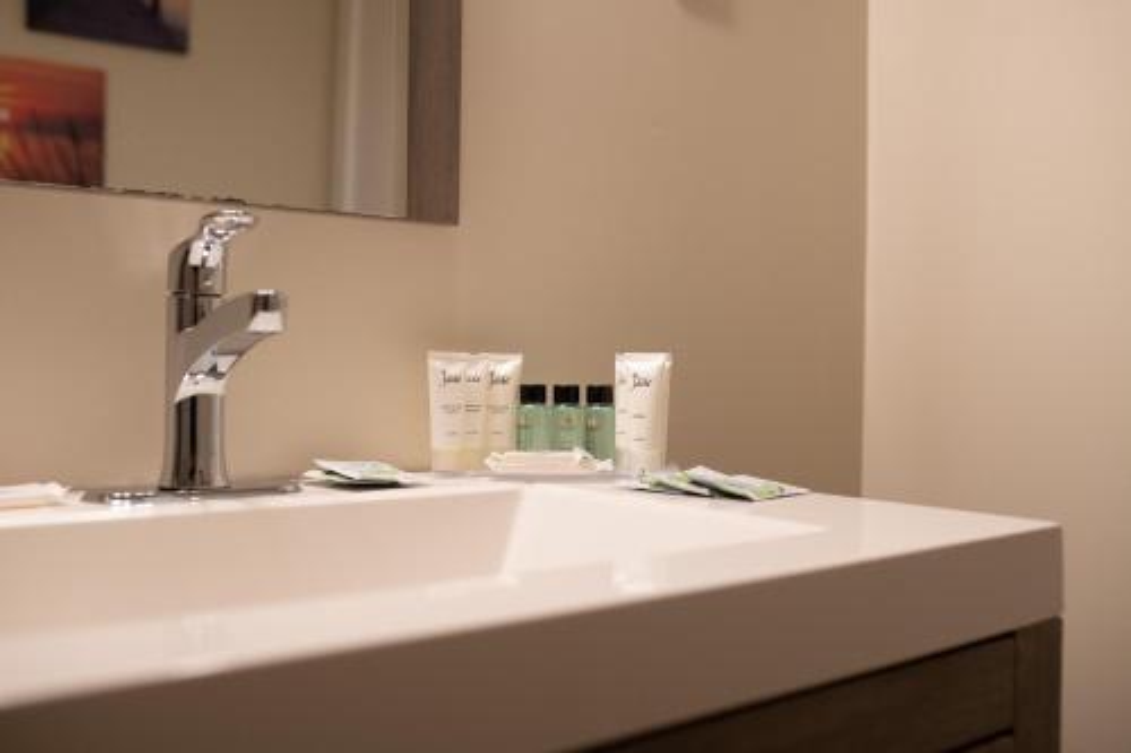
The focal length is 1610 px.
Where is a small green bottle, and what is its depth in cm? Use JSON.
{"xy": [600, 421], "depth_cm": 118.5}
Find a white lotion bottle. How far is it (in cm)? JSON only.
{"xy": [446, 408], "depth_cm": 113.8}
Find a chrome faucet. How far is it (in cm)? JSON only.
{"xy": [206, 351], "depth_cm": 100.8}
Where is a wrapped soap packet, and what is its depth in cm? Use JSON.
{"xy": [743, 485], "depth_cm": 104.9}
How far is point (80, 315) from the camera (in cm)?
103.9
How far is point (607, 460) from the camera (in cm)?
118.0
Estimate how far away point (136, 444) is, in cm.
105.9
